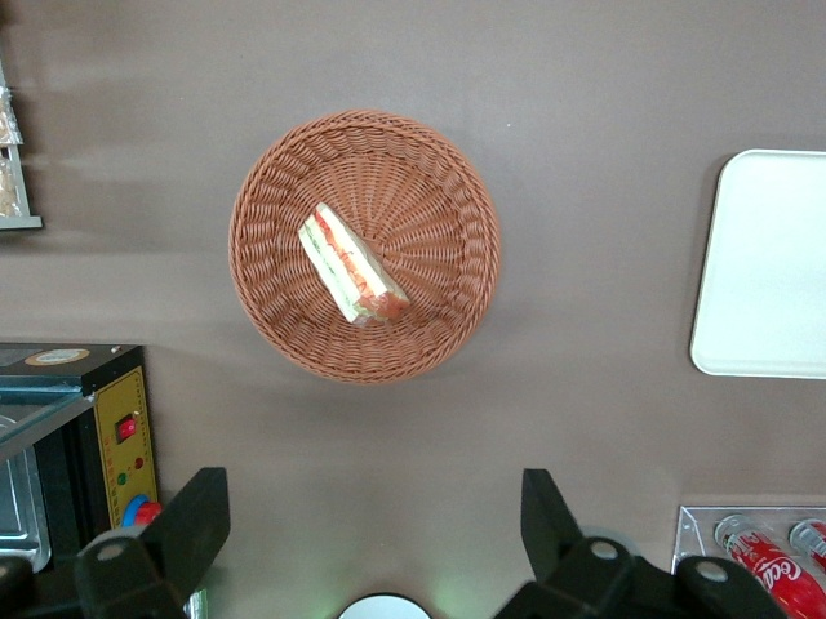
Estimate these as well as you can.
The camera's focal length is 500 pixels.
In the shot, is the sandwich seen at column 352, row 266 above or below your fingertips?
Above.

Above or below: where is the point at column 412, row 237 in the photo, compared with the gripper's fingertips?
Above.

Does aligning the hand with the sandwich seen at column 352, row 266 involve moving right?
No.

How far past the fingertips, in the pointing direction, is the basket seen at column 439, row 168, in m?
0.406 metres.

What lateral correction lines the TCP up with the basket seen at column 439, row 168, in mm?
39 millimetres right.

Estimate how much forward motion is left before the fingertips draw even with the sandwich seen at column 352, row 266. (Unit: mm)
349 millimetres.

